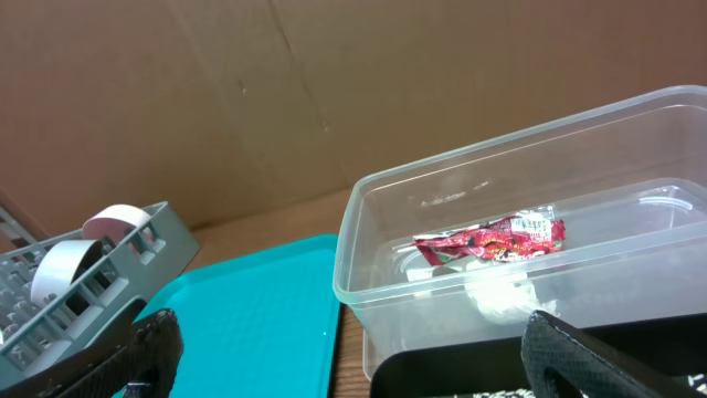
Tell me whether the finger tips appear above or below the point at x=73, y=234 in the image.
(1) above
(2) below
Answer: 2
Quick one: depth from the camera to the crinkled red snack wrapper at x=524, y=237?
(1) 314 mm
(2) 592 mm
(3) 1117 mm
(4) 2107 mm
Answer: 1
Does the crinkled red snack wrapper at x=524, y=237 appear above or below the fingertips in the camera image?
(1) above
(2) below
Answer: 1
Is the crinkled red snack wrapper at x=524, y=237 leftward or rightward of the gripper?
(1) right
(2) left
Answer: 1
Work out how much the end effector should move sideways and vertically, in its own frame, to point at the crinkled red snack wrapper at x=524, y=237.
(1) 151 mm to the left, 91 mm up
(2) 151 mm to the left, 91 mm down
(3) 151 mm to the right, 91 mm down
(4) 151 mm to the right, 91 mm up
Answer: 3
